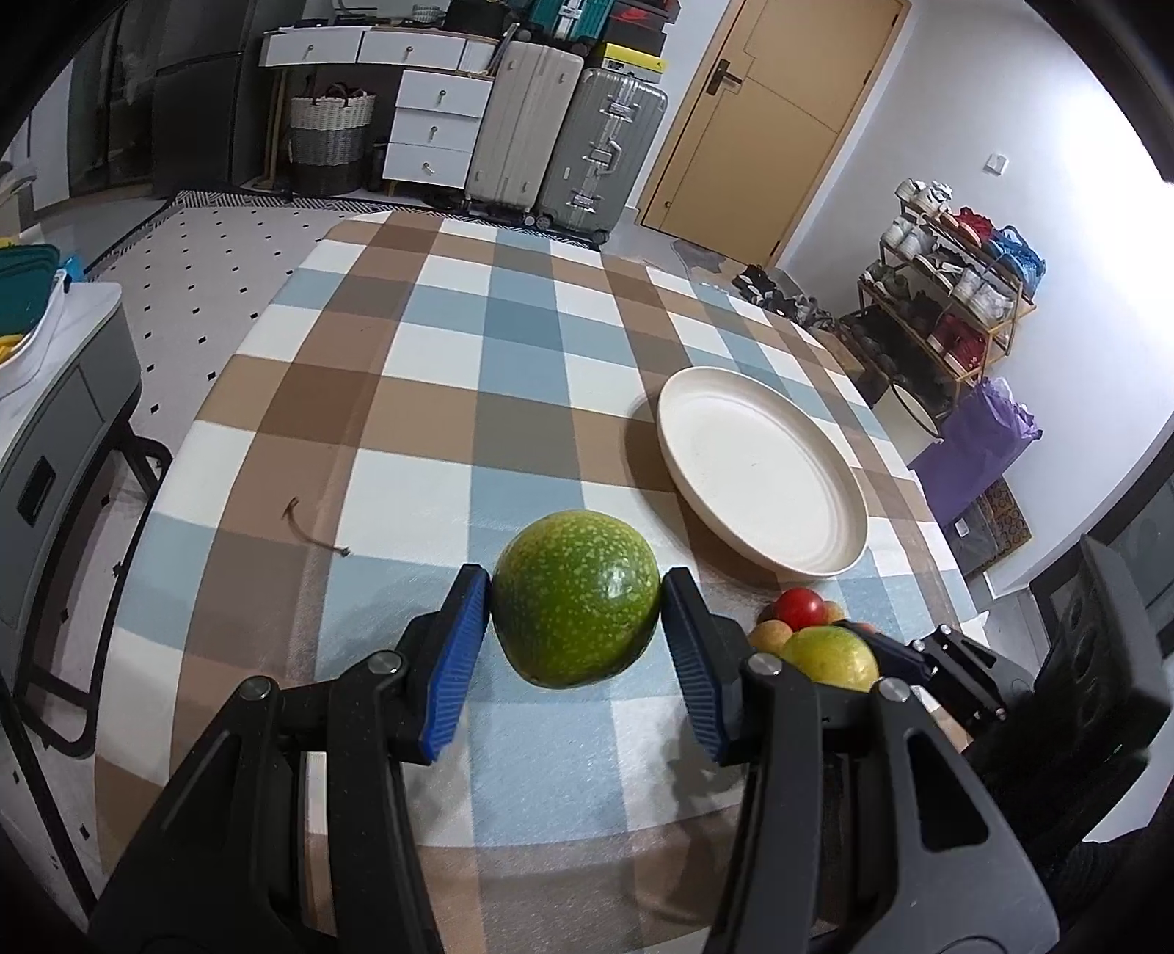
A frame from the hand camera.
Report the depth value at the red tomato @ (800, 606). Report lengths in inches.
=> About 8.9 inches.
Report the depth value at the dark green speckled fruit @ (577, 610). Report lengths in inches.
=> About 4.0 inches.
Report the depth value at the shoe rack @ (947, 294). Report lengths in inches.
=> About 43.2 inches.
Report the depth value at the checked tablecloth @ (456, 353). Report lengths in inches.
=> About 12.2 inches.
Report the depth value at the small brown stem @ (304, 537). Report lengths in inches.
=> About 7.3 inches.
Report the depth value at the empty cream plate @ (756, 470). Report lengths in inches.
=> About 13.1 inches.
